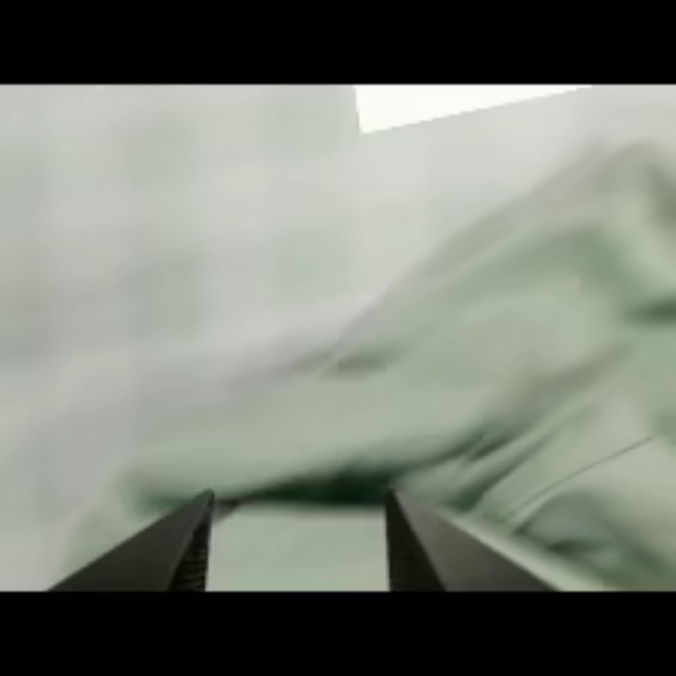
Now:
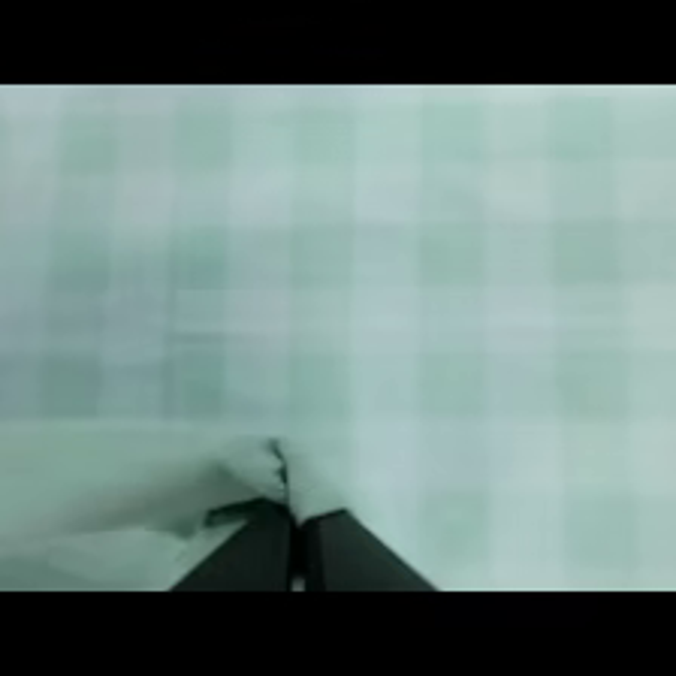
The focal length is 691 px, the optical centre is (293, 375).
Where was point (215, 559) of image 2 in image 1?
on the gripper
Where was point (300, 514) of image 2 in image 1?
on the gripper
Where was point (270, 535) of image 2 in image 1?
on the gripper
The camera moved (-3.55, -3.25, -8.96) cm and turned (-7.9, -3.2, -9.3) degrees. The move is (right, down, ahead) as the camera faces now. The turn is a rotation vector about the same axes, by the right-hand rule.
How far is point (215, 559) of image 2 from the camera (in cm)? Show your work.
In image 1: it moves with the camera, so can't triangulate
Estimated depth ~ 14.3 cm
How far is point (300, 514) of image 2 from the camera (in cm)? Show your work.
In image 1: it moves with the camera, so can't triangulate
Estimated depth ~ 18.0 cm
